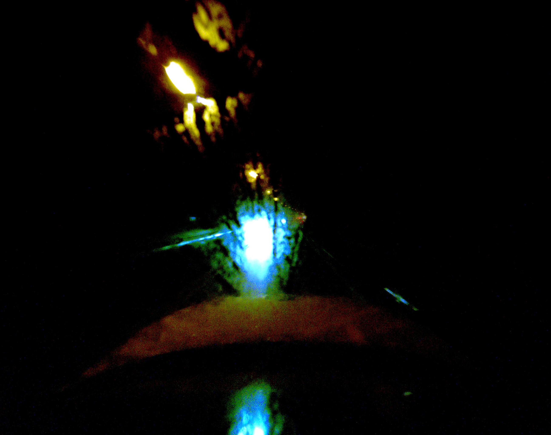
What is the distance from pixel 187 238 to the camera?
14.5 m

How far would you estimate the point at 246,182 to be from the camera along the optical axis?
20.6 metres

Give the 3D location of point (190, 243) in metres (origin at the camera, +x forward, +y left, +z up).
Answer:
(12.27, 5.29, -1.59)

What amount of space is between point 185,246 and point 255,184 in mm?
10206

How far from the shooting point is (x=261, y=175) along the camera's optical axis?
56.6ft

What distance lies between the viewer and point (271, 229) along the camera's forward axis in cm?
2591

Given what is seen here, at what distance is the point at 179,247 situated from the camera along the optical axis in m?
10.9

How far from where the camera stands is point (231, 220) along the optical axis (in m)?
26.7

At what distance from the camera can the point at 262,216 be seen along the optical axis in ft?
83.1

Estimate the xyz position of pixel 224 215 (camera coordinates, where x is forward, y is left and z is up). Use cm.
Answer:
(2403, 640, 9)

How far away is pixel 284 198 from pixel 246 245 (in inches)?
1151

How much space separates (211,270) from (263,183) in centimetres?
1580

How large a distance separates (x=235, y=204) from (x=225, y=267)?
22.5 m

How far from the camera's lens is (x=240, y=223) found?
30508mm

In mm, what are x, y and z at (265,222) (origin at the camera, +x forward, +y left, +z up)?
(25340, 1704, -755)

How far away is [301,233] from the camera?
2028 cm
